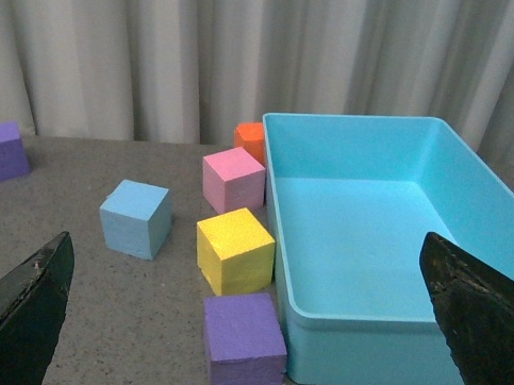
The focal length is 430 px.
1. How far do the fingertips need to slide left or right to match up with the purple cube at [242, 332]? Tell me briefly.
Close to 2.1 centimetres right.
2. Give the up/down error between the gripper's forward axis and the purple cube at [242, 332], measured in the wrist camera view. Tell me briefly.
Approximately 21.7 centimetres down.
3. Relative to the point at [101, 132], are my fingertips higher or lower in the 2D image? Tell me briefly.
The fingertips are lower in the 2D image.
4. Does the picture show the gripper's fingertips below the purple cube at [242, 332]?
No.
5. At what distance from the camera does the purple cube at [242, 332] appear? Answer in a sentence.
It's 32.7 centimetres away.
